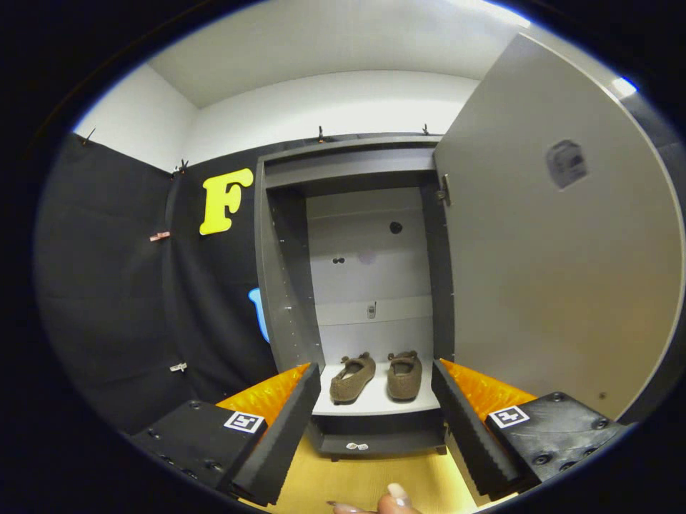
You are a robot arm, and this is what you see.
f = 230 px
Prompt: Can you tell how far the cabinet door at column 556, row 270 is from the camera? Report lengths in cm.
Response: 12.7 centimeters

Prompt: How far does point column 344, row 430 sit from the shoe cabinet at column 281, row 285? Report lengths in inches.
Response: 20.5 inches

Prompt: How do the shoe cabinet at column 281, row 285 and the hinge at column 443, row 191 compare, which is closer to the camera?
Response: the hinge

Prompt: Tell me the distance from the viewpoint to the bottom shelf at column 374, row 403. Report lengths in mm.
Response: 420 millimeters

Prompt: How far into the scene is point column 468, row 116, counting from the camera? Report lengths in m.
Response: 0.217 meters

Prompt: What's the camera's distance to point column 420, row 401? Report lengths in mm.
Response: 396 millimeters

